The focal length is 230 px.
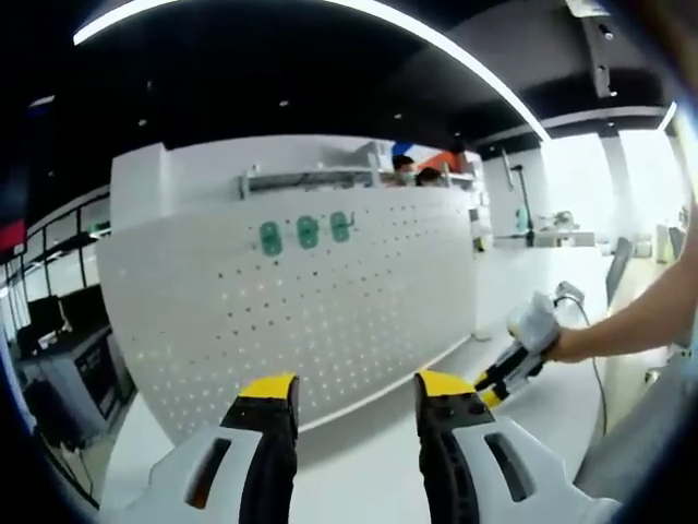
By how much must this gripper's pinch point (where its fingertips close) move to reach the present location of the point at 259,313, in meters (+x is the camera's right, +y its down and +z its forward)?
(-0.122, 0.012, 0.163)

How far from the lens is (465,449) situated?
46 millimetres

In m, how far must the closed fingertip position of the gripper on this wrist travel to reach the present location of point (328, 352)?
0.231

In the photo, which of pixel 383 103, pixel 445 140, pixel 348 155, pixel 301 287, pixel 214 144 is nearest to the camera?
pixel 301 287

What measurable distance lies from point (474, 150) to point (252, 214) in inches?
212.02

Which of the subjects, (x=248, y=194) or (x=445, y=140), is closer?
(x=248, y=194)

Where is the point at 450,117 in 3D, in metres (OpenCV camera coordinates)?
(1.575, -2.390, 2.912)

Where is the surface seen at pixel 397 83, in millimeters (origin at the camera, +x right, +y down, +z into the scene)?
(533, -2172, 2085)

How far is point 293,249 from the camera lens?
30.8 cm

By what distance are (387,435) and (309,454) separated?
12.5cm

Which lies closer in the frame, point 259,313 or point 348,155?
point 259,313

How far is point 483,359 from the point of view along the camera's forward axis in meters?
0.417

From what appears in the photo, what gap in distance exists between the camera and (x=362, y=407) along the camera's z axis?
0.363 meters

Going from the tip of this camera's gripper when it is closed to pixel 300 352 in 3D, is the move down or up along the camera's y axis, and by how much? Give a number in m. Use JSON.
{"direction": "down", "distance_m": 0.074}

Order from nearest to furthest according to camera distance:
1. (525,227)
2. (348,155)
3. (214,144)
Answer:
1. (525,227)
2. (214,144)
3. (348,155)

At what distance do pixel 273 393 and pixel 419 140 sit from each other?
14.039ft

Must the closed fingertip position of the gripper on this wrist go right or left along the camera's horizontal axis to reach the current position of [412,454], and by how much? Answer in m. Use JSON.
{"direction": "right", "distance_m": 0.086}

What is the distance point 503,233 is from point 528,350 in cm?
479.9

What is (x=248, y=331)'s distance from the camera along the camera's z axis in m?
0.280

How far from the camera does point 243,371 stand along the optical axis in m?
0.276

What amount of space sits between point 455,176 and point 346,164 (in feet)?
6.374

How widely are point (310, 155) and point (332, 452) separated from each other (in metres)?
3.116

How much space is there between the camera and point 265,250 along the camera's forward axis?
0.948ft

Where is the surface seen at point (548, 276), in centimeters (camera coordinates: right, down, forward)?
(89.0, 4.5, 77.8)

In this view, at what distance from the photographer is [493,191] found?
4121mm

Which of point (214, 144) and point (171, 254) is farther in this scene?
point (214, 144)

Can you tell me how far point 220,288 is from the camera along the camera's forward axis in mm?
261
